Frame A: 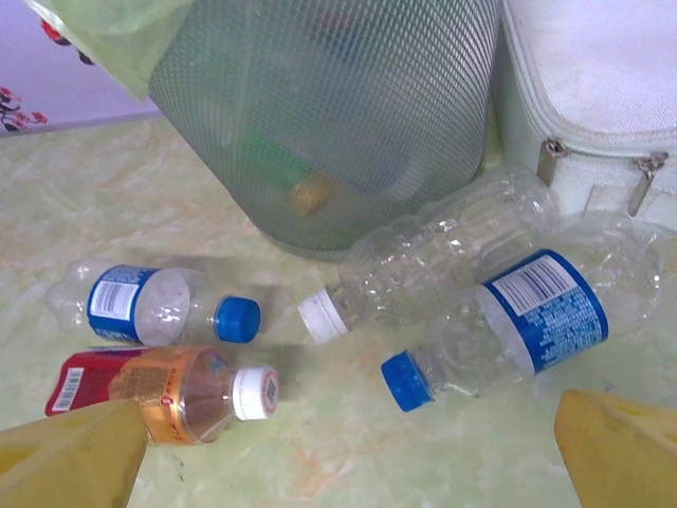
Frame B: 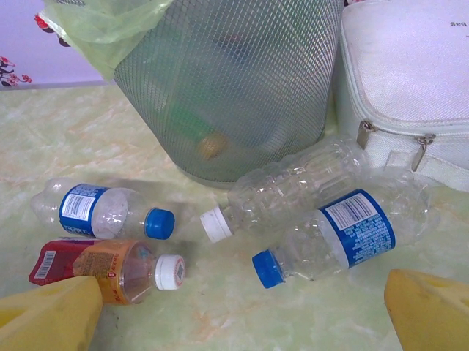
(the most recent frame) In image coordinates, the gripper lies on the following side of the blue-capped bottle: left.
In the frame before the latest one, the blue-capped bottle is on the right.
